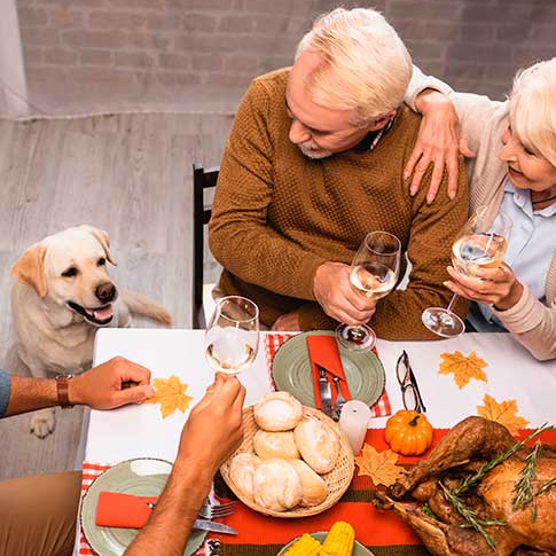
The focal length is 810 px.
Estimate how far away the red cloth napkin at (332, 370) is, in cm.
187.9
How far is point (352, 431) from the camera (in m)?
1.682
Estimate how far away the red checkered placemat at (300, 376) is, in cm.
190.6
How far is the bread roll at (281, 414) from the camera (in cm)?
163.9
